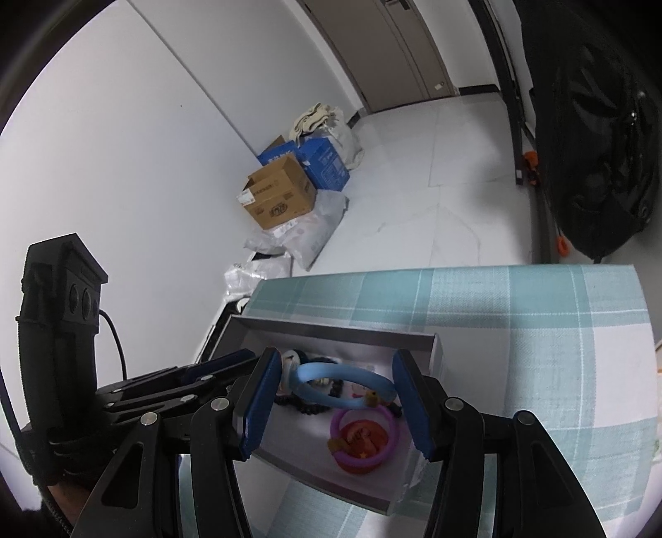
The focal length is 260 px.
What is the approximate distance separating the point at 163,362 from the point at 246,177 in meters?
0.89

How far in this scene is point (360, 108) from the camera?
6.387ft

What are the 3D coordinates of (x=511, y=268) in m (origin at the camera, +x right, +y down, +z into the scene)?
(0.149, -0.016, 0.181)

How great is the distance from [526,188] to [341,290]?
887mm

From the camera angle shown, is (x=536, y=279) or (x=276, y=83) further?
(x=276, y=83)

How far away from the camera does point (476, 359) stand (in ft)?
0.52

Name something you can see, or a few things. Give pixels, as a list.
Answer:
- black beaded bracelet [305,406]
- light blue bangle [344,383]
- purple ring [364,441]

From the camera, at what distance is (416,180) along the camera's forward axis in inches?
40.68

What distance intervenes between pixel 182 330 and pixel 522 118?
1.81 m

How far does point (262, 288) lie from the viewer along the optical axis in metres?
0.33

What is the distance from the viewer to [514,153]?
0.63 metres

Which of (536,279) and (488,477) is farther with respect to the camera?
(536,279)

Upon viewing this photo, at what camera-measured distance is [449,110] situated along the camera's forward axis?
1.37 m

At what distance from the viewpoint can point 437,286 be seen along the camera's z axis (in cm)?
21.1

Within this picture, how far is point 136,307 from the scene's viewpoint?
69.7cm

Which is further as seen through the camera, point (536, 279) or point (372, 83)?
point (372, 83)

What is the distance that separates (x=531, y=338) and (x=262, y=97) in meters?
1.55

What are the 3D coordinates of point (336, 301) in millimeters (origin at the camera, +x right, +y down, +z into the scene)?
(-1, 14, 258)
